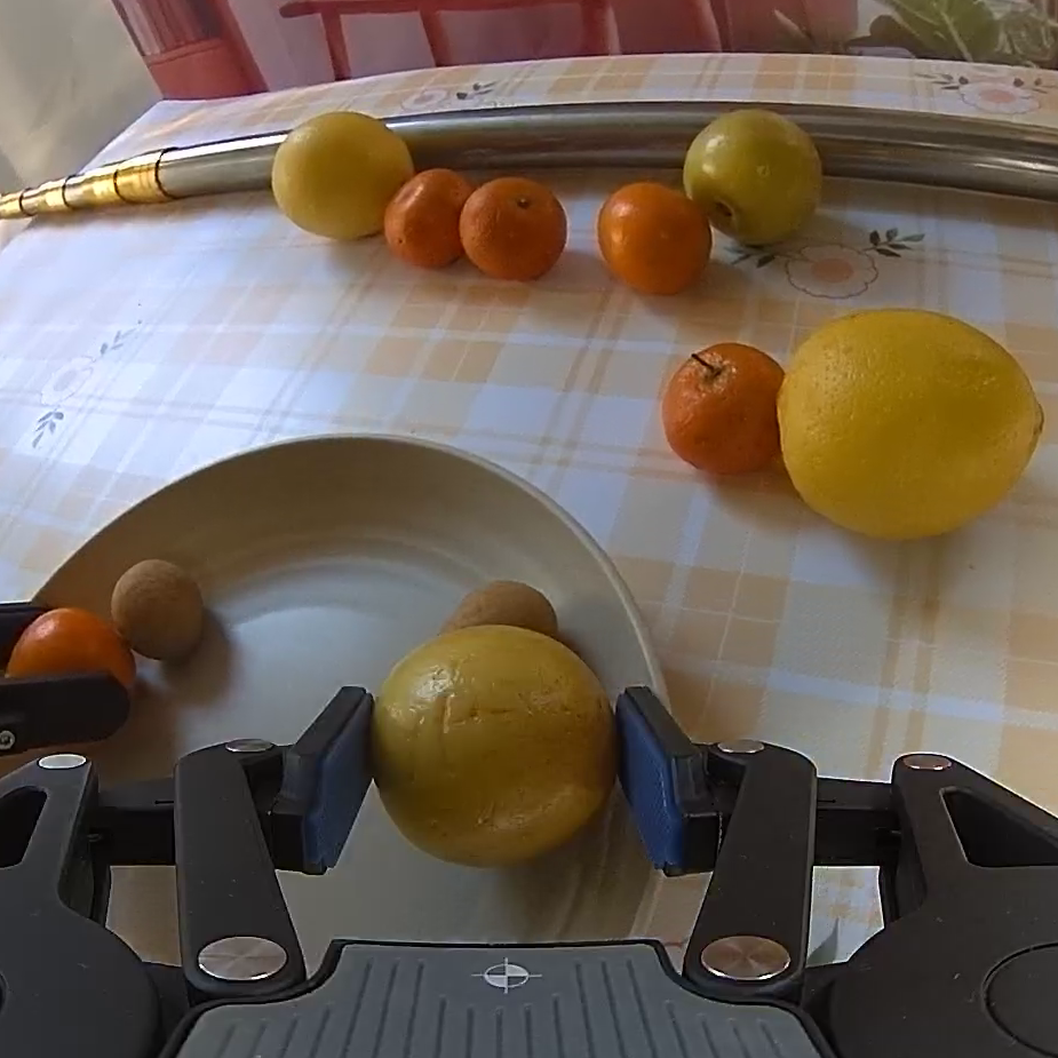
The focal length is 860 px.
### How wide is the yellow-green fruit, so I know how far to open the claw (cm)? Digits only.
3.8

### What depth does the camera see the yellow-green fruit at (cm)? Digits only.
11.9

